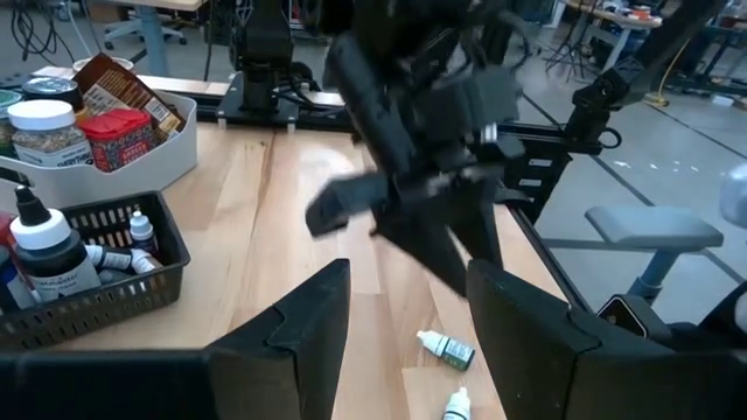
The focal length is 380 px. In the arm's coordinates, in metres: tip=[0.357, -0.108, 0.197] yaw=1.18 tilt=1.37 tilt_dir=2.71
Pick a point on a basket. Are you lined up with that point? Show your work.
Basket: at (37, 327)
Going straight down, the gripper lands: below the picture
Error right in the picture ≈ -0.217 m
Error up in the picture ≈ 0.094 m
Picture right, in the arm's axes = (cos(yaw), sin(yaw)) = (cos(1.18), sin(1.18)) = (0.381, 0.925)
Picture up, in the arm's axes = (-sin(yaw), cos(yaw)) = (-0.925, 0.381)
Move = error right × picture right + error up × picture up = -0.217 × (0.381, 0.925) + 0.094 × (-0.925, 0.381) = (-0.170, -0.165) m
New position = tip + move = (0.357, -0.108) + (-0.170, -0.165) = (0.187, -0.273) m
Length of the move = √((-0.170)² + (-0.165)²) = 0.237 m
Lined up (within 0.02 m)? 0.237 ≥ 0.02, so no
